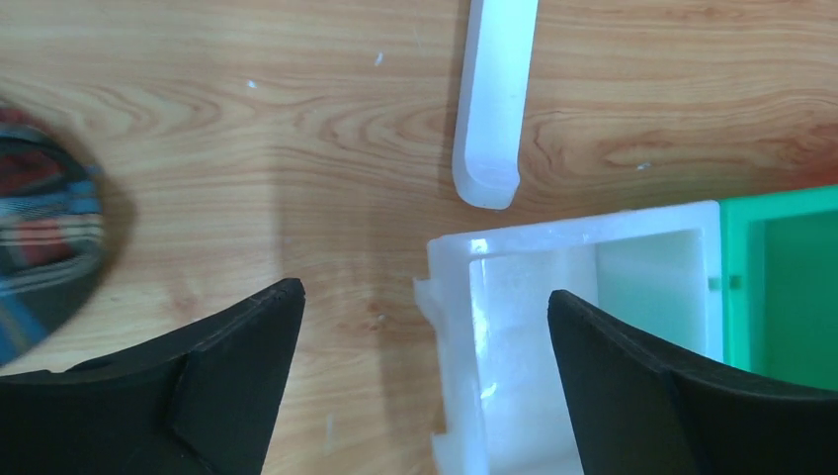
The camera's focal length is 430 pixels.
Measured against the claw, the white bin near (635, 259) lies right.
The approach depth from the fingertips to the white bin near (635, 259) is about 2.1 inches.
